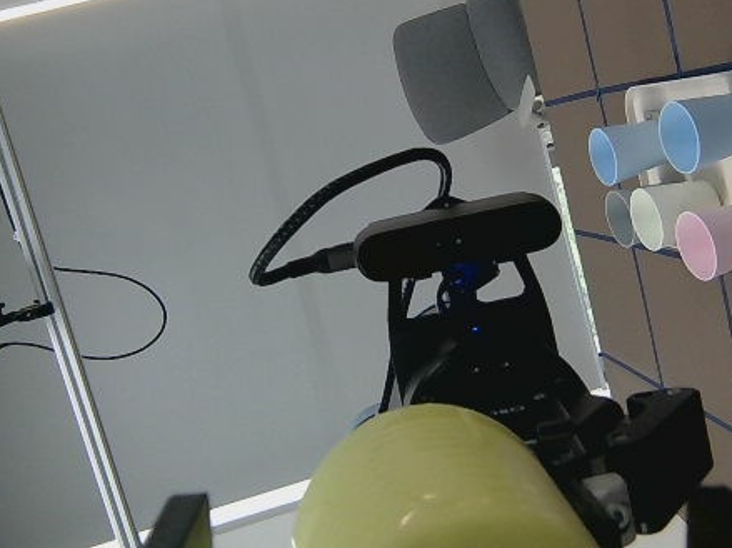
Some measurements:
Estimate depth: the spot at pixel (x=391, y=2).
84.7 inches, roughly.

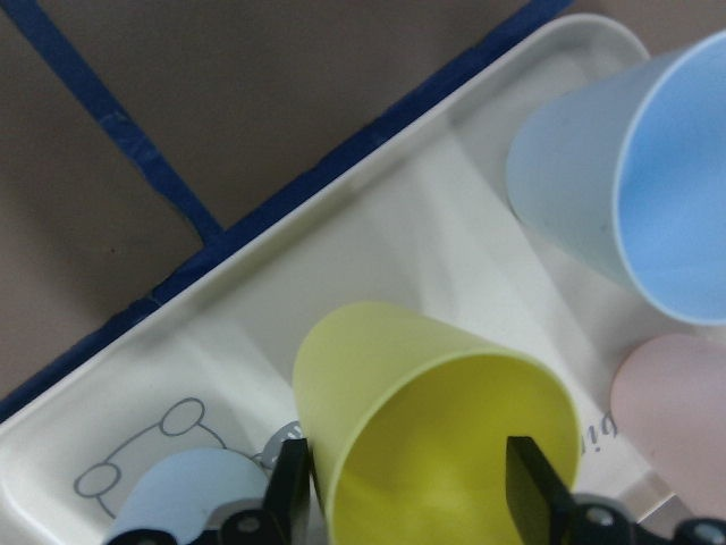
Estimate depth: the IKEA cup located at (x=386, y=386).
5.3 inches, roughly.

